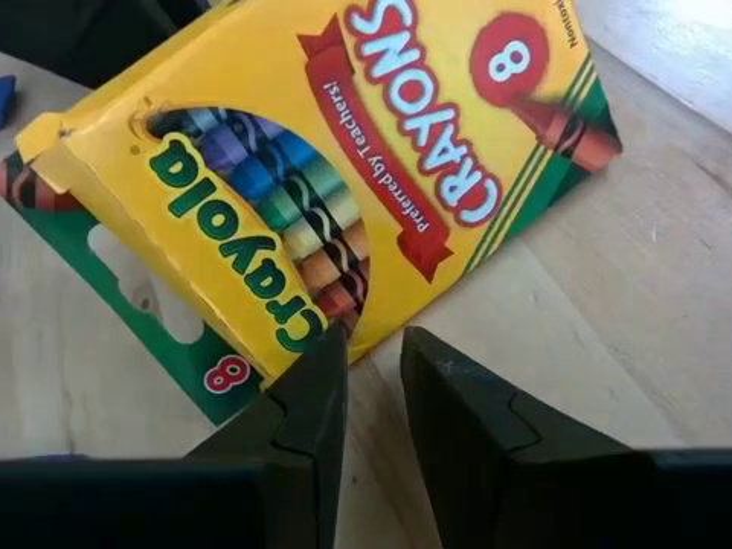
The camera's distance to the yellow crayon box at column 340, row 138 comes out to nine centimetres.
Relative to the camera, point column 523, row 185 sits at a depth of eleven centimetres.
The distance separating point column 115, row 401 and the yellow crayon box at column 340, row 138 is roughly eight centimetres.
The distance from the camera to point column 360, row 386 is eleven centimetres.
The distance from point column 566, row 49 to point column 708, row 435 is eight centimetres.
